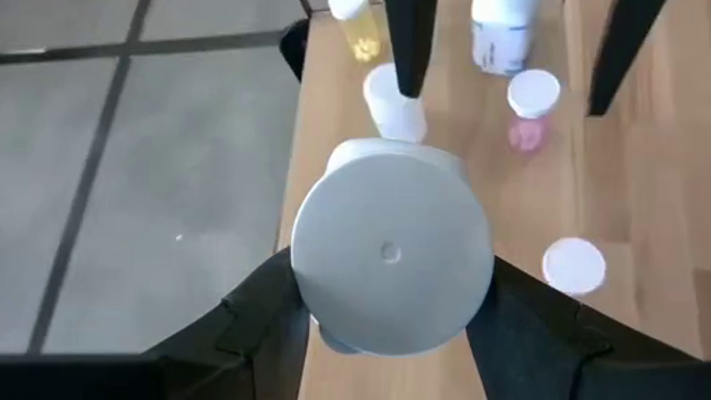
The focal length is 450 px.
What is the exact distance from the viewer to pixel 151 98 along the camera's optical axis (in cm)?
173.6

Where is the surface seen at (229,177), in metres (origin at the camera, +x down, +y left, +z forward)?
(-0.076, 0.431, 1.529)

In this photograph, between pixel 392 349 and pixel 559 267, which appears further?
pixel 559 267

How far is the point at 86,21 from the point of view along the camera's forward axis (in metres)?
1.990

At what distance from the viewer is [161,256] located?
4.928 feet

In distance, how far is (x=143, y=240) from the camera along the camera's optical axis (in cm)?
154.5

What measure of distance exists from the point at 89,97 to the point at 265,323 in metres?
2.122

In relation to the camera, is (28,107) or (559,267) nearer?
(559,267)

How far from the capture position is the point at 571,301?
0.077 metres

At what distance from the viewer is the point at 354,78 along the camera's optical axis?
13.64 inches

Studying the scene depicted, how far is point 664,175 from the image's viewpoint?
15.76 inches

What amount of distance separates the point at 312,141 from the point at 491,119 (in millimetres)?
130

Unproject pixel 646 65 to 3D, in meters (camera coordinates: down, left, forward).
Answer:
(-0.132, -0.285, 0.435)

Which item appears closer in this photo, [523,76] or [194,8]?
[523,76]

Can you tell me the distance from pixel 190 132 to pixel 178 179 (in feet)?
0.603

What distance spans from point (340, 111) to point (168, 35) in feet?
5.833

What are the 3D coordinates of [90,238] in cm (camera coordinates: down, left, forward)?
(14.0, 95.6, 160.5)

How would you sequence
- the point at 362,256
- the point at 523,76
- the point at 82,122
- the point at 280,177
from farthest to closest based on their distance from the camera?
the point at 82,122 > the point at 280,177 > the point at 523,76 > the point at 362,256

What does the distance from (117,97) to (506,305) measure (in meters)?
2.023

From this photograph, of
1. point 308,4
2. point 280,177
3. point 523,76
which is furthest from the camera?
point 280,177

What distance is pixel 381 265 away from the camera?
87 millimetres

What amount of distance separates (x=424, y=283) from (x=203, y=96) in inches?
68.40

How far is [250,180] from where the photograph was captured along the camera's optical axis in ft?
4.930
